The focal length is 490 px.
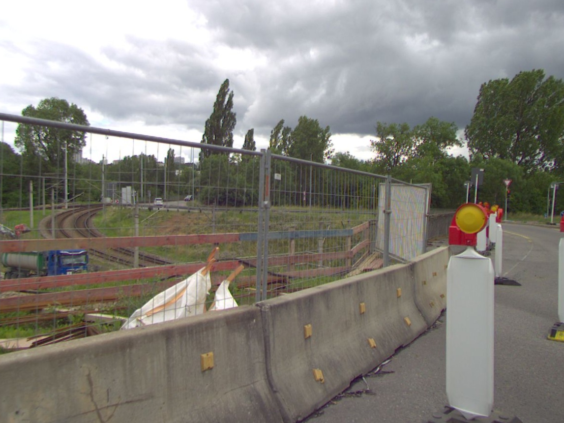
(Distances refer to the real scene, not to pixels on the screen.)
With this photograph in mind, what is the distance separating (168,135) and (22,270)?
4530 centimetres

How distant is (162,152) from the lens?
3.34m

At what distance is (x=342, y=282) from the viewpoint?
9.20m

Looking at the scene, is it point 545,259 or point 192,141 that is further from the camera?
point 545,259

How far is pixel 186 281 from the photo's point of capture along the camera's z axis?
26.2 feet

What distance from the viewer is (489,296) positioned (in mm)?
8861

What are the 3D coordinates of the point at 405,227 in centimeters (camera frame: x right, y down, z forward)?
(300, 37, 1231)

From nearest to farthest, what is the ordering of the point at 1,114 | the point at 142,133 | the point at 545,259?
the point at 1,114, the point at 142,133, the point at 545,259

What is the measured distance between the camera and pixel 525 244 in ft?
67.0

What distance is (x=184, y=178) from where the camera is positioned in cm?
354

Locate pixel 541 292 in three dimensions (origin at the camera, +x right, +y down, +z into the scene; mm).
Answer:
(4732, 1427, 9459)

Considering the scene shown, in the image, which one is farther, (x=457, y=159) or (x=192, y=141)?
(x=457, y=159)

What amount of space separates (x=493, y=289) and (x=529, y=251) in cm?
930

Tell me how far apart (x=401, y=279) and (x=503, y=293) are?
4327mm

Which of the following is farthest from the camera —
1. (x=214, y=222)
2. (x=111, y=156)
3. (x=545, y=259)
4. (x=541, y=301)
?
(x=214, y=222)

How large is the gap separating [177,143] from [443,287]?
604 centimetres

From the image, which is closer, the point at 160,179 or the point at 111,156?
the point at 111,156

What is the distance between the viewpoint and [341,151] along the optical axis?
75.4 m

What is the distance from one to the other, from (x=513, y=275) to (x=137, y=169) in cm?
1074

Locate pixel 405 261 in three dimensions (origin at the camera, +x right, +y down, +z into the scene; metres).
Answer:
(1.61, 0.64, 6.63)

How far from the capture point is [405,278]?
6.22 meters

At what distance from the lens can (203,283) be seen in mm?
8155

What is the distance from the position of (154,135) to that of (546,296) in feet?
26.7
